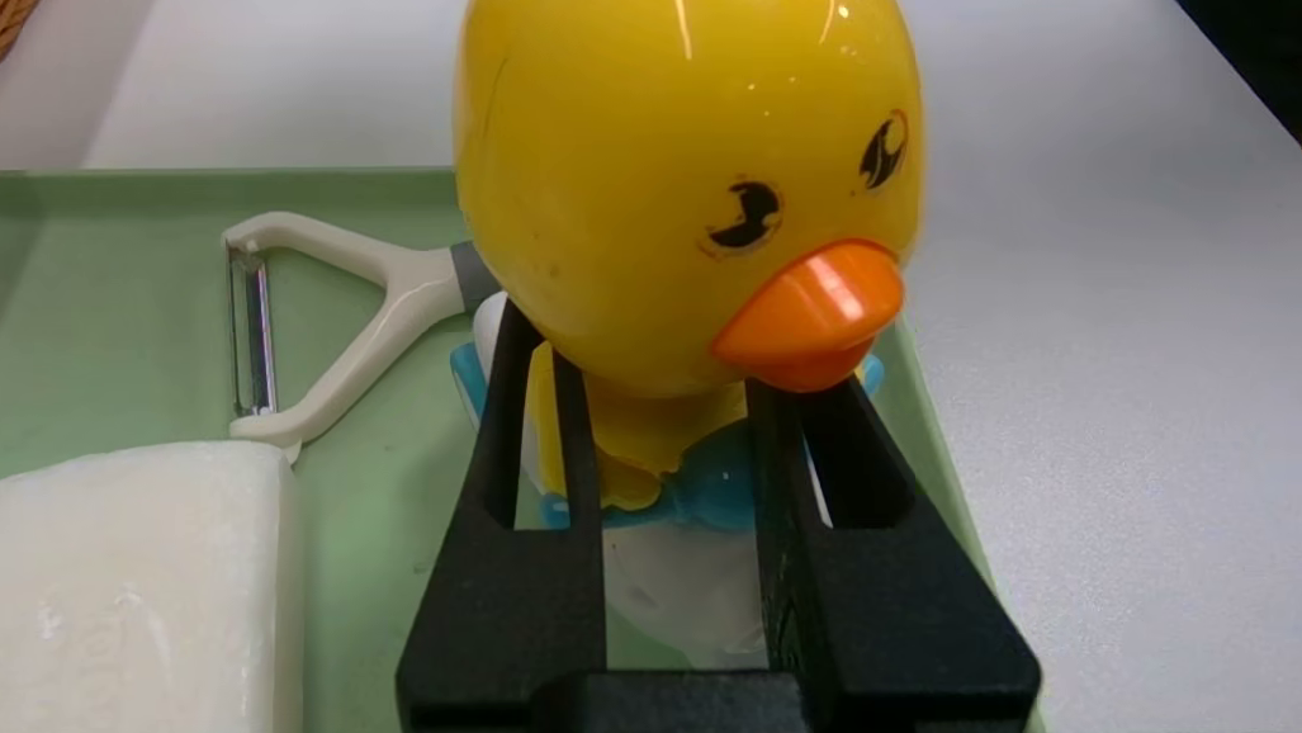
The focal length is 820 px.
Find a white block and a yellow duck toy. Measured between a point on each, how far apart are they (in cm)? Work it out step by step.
White block: at (109, 620), depth ≈ 13.6 cm
Yellow duck toy: at (689, 107), depth ≈ 8.9 cm
Gap in the image plane ≈ 11.8 cm
Depth gap = 13.6 - 8.9 = 4.7 cm
Total distance = sqrt(gap in the image plane^2 + depth gap^2) = sqrt(11.8^2 + 4.7^2) = 12.7 cm
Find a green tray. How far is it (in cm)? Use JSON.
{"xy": [8, 322], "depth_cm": 20.6}
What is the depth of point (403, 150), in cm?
25.3
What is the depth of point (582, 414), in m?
0.12
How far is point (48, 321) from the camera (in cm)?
20.6
